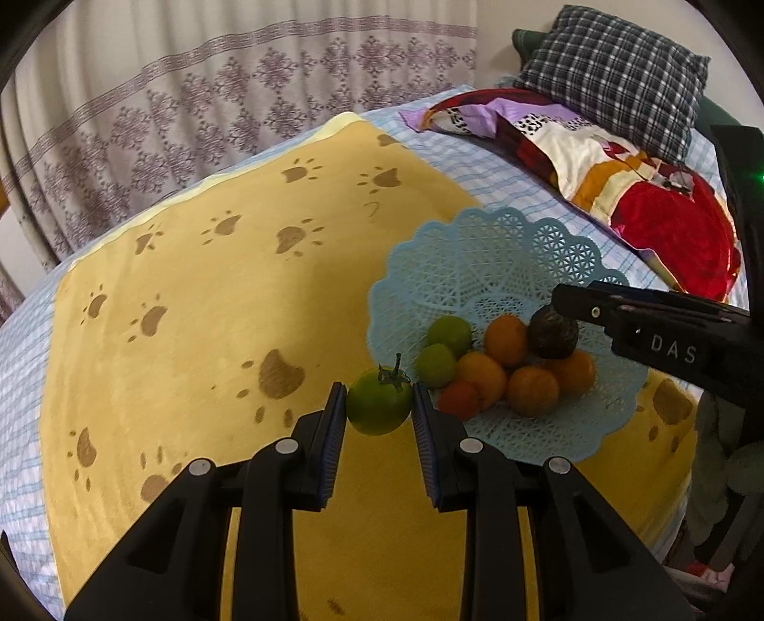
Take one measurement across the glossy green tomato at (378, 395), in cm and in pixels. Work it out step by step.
True span ≈ 2.6 cm
Edge pixels: (365, 372), (398, 427)
Span in pixels = √((398 - 365)² + (427 - 372)²) = 64 px
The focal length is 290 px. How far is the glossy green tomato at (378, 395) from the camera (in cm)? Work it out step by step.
Distance = focal length · true span / span in pixels = 290 · 2.6 / 64 = 11.8 cm
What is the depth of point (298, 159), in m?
0.420
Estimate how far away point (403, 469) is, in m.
0.177
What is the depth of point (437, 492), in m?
0.065
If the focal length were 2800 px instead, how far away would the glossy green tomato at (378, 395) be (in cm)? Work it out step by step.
Distance = focal length · true span / span in pixels = 2800 · 2.6 / 64 = 113.8 cm
